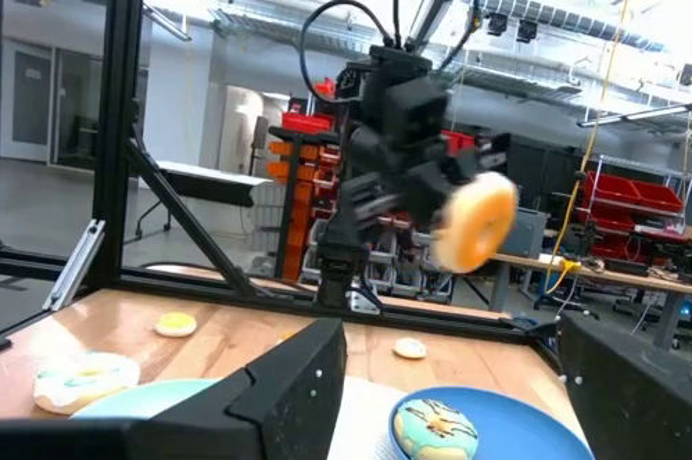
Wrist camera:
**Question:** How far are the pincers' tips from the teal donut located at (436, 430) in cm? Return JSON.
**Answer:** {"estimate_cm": 33.0}

